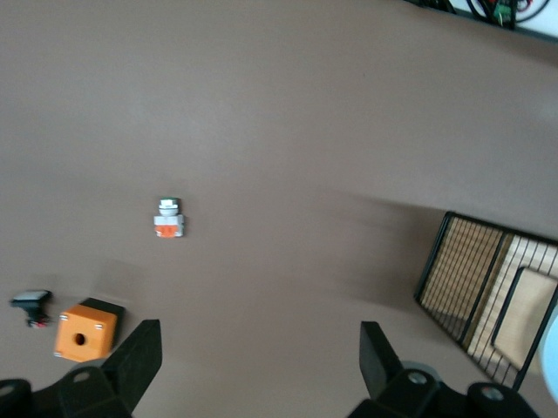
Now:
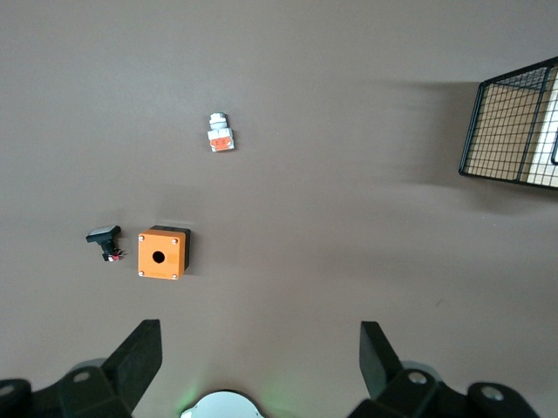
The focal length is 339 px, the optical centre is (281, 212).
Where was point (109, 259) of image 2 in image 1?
[33, 325]
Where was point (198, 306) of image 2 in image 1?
hidden
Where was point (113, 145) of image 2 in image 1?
[58, 209]
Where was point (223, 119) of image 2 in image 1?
[174, 206]
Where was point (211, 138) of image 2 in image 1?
[158, 223]
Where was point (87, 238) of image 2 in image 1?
[13, 302]
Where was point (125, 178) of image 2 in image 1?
[66, 244]
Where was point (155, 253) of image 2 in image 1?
[77, 335]
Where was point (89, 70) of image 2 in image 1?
[46, 130]
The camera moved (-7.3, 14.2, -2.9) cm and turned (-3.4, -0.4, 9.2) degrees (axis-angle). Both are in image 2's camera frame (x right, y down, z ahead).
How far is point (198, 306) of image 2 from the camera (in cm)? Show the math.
Match in image 1: hidden, so can't triangulate
Depth ≈ 66.0 cm
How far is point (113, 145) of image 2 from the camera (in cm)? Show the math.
Match in image 1: (58, 209)
Lens distortion: small
With the camera's turn undone = (58, 209) rotated by (3.4, 0.4, -9.2) degrees = (62, 224)
Parallax in y = 224 - 145 = 79 px
Pixels from centre = 224 - 212 = 12 px
Depth = (focal length * move down - pixels from centre * move ahead) / parallax = (339 * 14.2 - 12 * (-2.9)) / 79 = (4813.8 - (-34.8)) / 79 = 4848.6 / 79 = 61.4 cm
